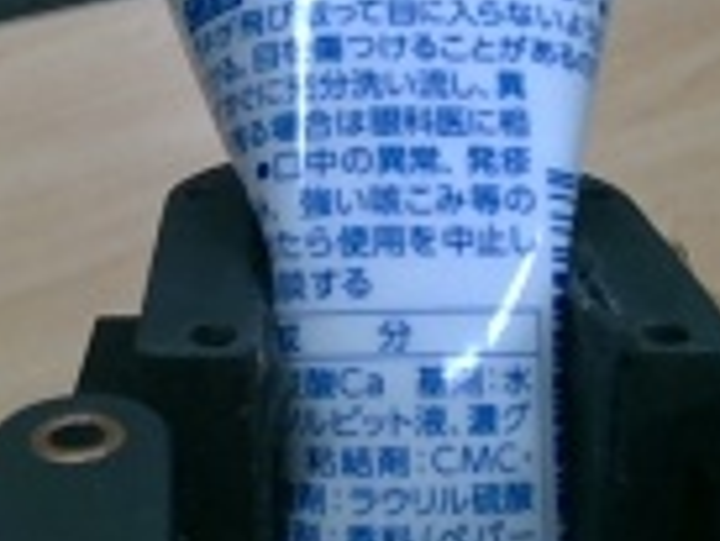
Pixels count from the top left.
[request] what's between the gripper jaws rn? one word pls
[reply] Tube
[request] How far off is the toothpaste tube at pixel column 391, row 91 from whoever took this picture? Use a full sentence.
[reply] The distance from the camera to the toothpaste tube at pixel column 391, row 91 is 8.4 cm.
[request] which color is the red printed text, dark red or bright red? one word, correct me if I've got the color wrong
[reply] Blue
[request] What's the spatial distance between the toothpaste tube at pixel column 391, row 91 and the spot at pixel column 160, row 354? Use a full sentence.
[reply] The spot at pixel column 160, row 354 lies at a distance from the toothpaste tube at pixel column 391, row 91 of about 2.6 cm.
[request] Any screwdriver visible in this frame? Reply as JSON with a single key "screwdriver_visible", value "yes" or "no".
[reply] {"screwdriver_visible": "no"}
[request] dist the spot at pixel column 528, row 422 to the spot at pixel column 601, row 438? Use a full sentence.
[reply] A straight line from the spot at pixel column 528, row 422 to the spot at pixel column 601, row 438 would be 0.6 cm long.
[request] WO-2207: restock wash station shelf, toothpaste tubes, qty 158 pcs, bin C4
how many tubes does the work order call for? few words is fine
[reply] 158 pcs
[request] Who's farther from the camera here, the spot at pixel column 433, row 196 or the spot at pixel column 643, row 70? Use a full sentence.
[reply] Depth comparison of the spot at pixel column 433, row 196 and the spot at pixel column 643, row 70: the farther is the spot at pixel column 643, row 70.
